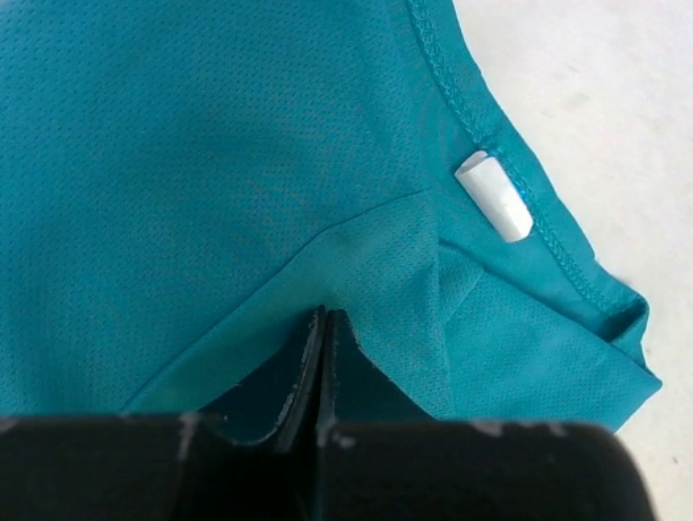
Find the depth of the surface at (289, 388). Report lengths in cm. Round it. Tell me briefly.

Around 9 cm.

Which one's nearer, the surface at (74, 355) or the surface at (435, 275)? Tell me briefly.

The surface at (74, 355) is closer.

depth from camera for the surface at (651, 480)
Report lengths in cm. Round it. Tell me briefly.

Around 23 cm.

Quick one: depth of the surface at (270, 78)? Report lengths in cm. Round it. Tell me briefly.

12 cm or so.

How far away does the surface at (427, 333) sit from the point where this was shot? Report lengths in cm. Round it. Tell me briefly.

The depth is 15 cm.

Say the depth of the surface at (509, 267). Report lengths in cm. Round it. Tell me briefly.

It's 16 cm away.

